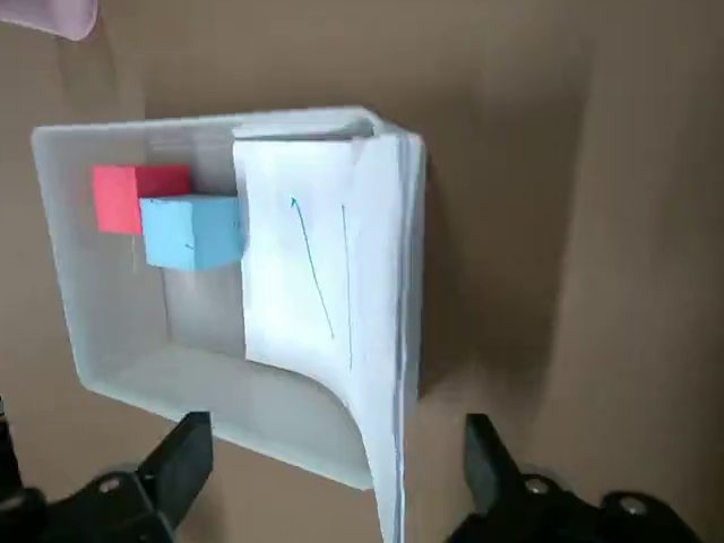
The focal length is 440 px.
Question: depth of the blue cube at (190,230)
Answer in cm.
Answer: 36.5

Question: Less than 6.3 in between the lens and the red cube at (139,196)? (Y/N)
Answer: N

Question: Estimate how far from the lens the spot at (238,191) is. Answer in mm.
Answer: 408

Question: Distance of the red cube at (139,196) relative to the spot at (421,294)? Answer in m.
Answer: 0.261

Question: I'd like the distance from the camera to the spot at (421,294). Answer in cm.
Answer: 34.7

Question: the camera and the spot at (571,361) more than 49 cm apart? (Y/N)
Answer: N

